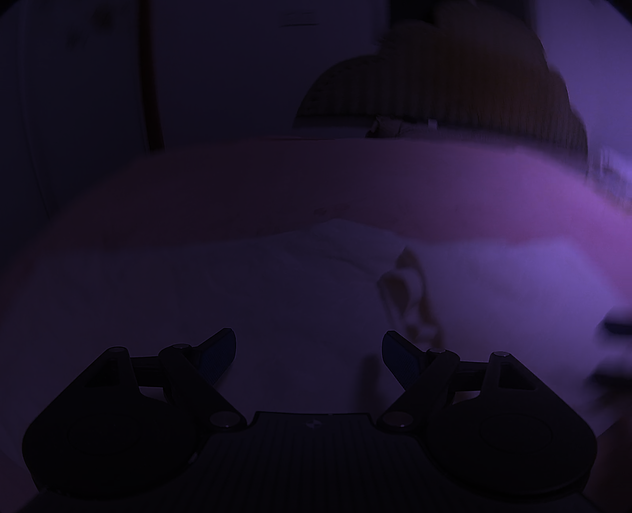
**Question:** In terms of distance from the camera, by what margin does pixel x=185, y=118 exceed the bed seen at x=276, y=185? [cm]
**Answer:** 93.7 cm.

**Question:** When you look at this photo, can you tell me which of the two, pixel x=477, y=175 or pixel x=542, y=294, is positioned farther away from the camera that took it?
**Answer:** Pixel x=477, y=175.

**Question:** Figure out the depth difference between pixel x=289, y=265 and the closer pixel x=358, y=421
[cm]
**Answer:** 17.3 cm.

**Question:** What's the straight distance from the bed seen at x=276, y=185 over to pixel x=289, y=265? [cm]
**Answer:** 23.4 cm.

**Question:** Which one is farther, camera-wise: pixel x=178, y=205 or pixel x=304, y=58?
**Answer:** Pixel x=304, y=58.

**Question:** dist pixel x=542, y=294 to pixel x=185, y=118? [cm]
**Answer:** 169.2 cm.

